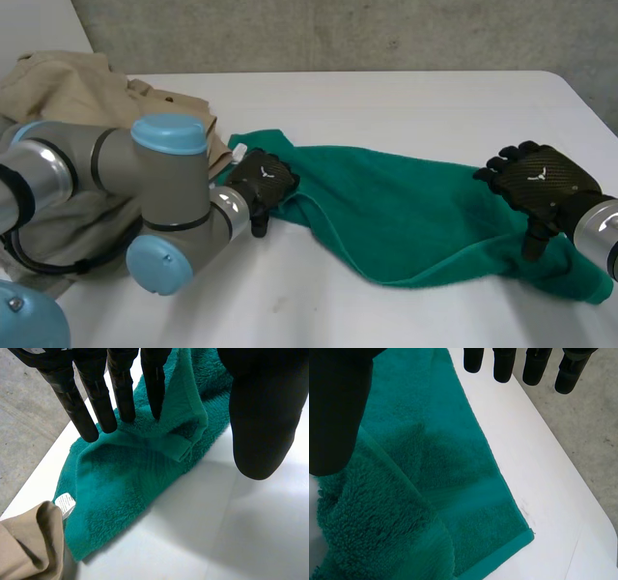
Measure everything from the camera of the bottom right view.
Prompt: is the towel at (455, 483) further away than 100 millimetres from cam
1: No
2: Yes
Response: 2

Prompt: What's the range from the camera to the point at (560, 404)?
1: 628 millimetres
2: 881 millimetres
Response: 1

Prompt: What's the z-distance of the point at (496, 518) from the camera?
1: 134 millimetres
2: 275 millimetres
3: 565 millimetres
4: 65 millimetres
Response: 2

